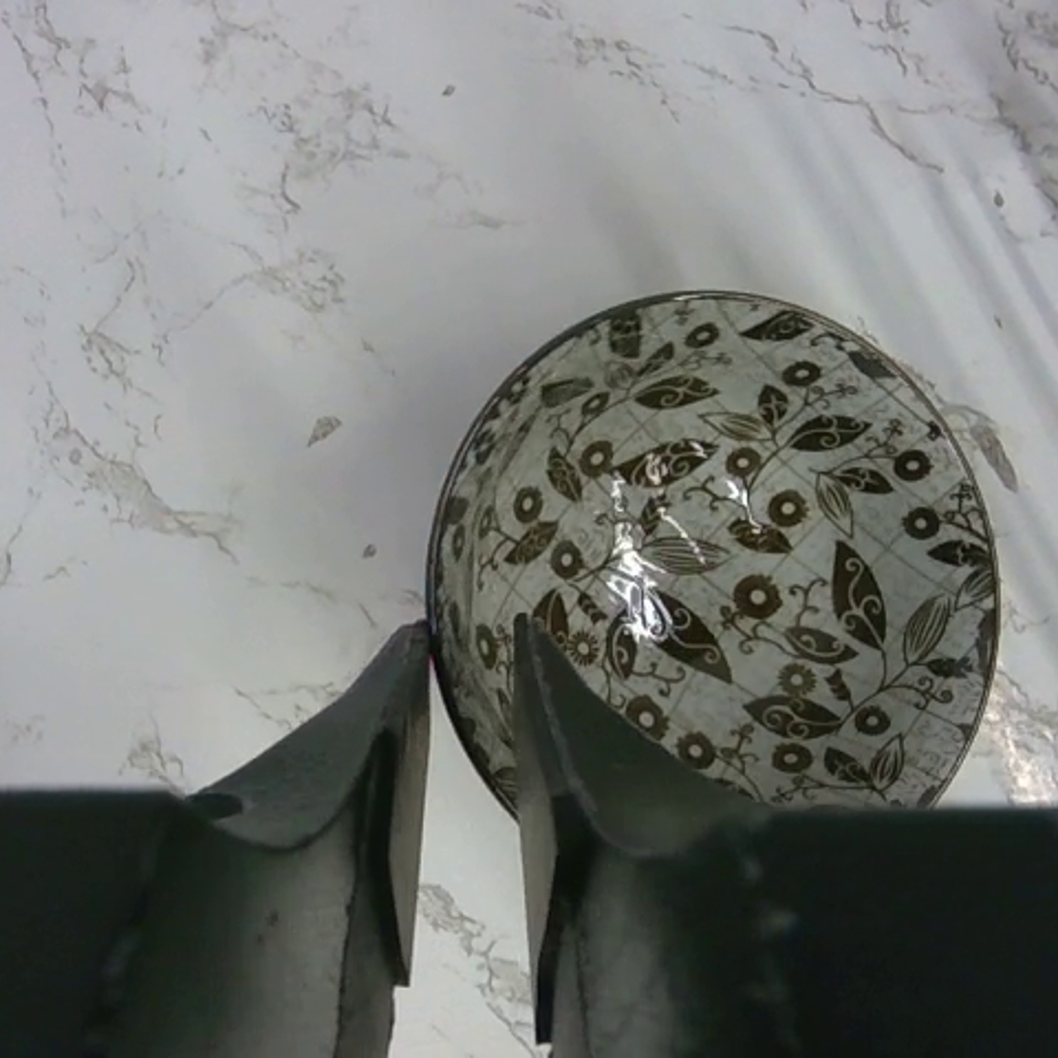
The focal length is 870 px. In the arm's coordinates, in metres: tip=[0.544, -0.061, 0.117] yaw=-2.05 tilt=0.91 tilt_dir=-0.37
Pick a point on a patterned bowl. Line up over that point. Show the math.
Patterned bowl: pixel (715, 490)
Where the gripper would land: (522, 605)
Gap right in the image ≈ 0.049 m
Gap up in the image ≈ 0.030 m
Image right, in the arm's axes = (cos(yaw), sin(yaw)) = (cos(-2.05), sin(-2.05)) = (-0.461, -0.887)
Image up, in the arm's axes = (-sin(yaw), cos(yaw)) = (0.887, -0.461)
Move = gap right × image right + gap up × image up = 0.049 × (-0.461, -0.887) + 0.030 × (0.887, -0.461) = (0.004, -0.057) m
New position = tip + move = (0.544, -0.061) + (0.004, -0.057) = (0.548, -0.118) m
Length of the move = √(0.004² + (-0.057)²) = 0.057 m
Lined up to begin with (within 0.02 m)? 0.057 ≥ 0.02, so no
